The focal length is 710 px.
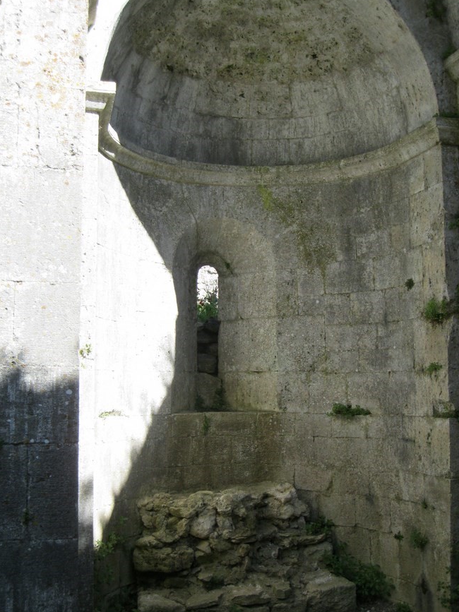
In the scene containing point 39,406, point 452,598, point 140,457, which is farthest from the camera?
point 140,457

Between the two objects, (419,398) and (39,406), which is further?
(419,398)

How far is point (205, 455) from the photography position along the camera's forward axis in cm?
847

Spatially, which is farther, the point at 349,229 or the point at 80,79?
the point at 349,229

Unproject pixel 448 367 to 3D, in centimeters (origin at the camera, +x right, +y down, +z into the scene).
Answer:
(221, 62, 713)

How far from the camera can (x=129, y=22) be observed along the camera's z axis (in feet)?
25.8

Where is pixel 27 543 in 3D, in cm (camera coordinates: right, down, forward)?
(-116, 137, 409)

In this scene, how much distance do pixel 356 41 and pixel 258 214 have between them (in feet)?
7.73

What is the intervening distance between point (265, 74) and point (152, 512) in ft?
18.3

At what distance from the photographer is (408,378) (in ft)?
25.6

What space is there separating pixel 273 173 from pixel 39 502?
5.95 m

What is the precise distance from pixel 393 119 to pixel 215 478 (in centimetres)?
473

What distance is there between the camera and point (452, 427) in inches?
277

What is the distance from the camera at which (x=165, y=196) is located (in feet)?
28.6

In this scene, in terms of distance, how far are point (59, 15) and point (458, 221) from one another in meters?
4.48

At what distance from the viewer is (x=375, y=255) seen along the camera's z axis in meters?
8.48

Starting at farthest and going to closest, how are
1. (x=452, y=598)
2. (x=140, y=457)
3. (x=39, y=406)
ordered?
(x=140, y=457)
(x=452, y=598)
(x=39, y=406)

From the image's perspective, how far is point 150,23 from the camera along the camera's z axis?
828 cm

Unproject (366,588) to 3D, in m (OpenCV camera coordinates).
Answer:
(1.52, 3.13, 7.78)

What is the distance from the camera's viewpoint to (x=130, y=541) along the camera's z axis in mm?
7731

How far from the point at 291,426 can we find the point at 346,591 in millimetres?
2041

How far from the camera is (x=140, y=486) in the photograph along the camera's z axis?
26.2ft
